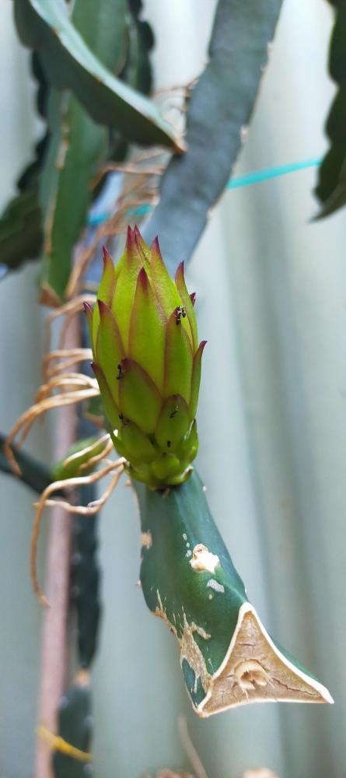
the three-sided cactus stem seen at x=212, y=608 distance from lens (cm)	22.1
